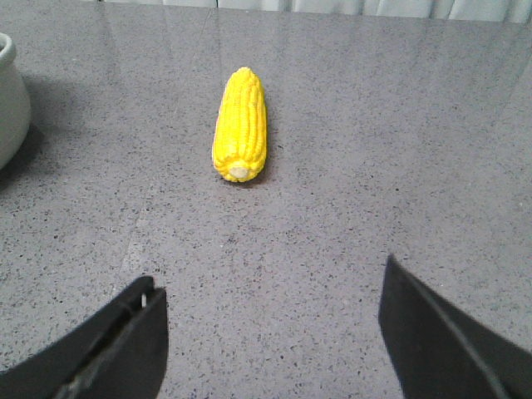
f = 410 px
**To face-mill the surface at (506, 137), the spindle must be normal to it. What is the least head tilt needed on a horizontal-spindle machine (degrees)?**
90

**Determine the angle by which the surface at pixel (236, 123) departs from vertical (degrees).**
86

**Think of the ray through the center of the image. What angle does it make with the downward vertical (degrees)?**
44

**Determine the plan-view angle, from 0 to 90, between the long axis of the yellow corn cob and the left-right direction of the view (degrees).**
88

